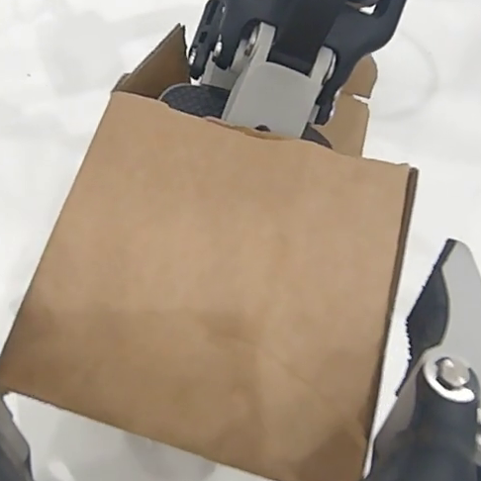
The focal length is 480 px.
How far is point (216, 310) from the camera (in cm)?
10.6
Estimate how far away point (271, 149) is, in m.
0.12
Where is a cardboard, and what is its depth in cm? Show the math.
Pixel: (207, 305)
Edge pixels: (70, 192), (395, 293)
Size in pixels = √((395 − 70)² + (293 − 192)²) = 340 px
Actual size ≈ 8.2 cm
Depth = focal length × actual size / size in pixels = 480 × 8.2 / 340 = 11.6 cm
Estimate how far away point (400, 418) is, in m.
0.08
